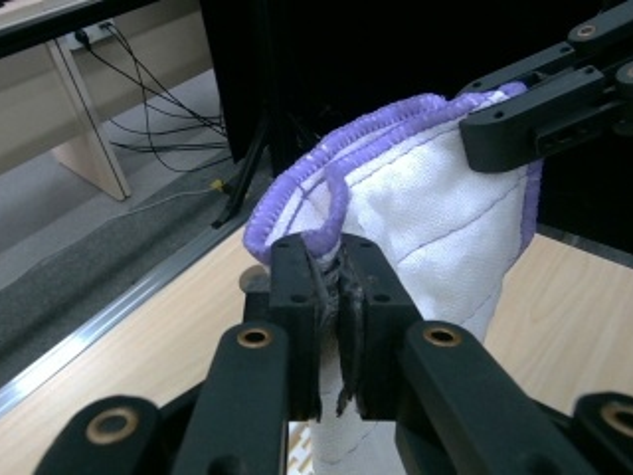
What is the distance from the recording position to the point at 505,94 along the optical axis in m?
0.147

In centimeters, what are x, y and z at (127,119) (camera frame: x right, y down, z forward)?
(-95.2, -59.2, 209.5)

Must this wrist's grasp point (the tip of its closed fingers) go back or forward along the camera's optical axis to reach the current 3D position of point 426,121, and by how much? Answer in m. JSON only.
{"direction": "forward", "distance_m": 0.021}

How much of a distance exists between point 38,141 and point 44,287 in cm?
48.2

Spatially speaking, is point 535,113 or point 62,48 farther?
point 62,48

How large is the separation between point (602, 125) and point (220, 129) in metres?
2.013

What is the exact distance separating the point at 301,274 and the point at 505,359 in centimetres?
38.6

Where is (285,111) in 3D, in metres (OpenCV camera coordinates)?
(-0.107, -0.430, 1.466)

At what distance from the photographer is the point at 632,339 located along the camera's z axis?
0.421 m

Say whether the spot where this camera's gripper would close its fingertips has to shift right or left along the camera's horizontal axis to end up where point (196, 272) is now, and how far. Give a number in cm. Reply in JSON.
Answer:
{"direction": "left", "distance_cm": 14.8}

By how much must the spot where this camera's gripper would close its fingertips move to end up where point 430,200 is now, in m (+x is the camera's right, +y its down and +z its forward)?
(0.033, -0.019, 0.019)

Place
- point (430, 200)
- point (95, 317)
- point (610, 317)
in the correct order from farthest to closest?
point (95, 317) → point (610, 317) → point (430, 200)

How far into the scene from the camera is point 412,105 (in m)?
0.141

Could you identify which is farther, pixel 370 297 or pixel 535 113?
pixel 535 113

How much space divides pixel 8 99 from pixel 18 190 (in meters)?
0.686

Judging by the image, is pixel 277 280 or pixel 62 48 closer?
pixel 277 280

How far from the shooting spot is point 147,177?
177.3cm

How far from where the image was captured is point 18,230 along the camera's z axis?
1568 mm

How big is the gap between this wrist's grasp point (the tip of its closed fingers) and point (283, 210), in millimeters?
19

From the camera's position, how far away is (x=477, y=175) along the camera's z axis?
139mm

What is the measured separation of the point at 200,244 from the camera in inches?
56.84

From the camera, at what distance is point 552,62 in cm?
15.5

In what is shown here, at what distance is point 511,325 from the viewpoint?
1.439ft

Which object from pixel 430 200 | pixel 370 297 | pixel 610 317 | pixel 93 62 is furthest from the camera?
pixel 93 62

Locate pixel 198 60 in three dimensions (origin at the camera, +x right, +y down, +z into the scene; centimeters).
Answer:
(-47.6, -71.5, 170.0)

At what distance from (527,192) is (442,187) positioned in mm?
44

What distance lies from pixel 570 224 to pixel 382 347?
4.746ft
